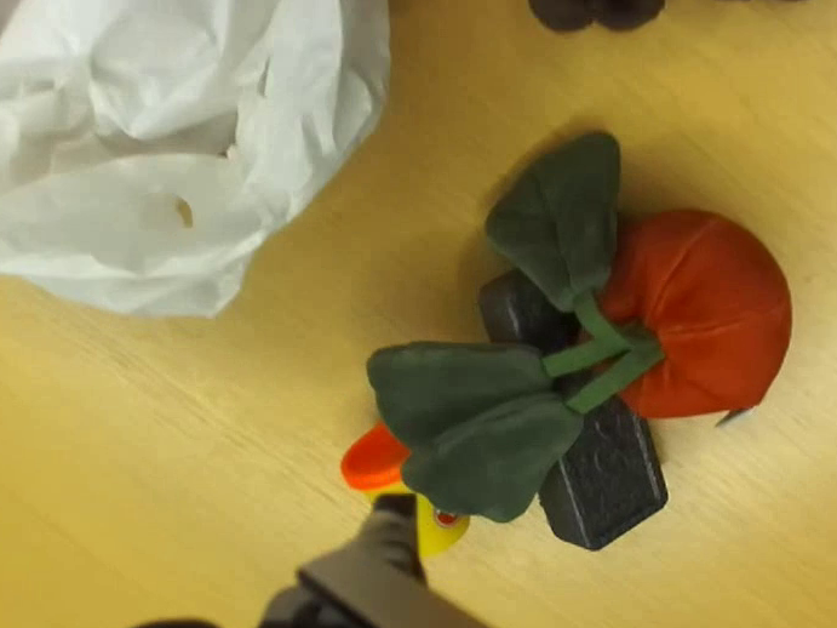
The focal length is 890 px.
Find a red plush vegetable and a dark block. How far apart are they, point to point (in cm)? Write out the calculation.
Red plush vegetable: at (699, 283), depth ≈ 33.9 cm
Dark block: at (602, 491), depth ≈ 39.7 cm
Gap in the image plane ≈ 9.0 cm
Depth gap = 39.7 - 33.9 = 5.8 cm
Distance = sqrt(gap in the image plane^2 + depth gap^2) = sqrt(9.0^2 + 5.8^2) = 10.7 cm
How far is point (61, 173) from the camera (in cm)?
33.2
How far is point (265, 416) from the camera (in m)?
0.453
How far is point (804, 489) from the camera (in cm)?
41.7
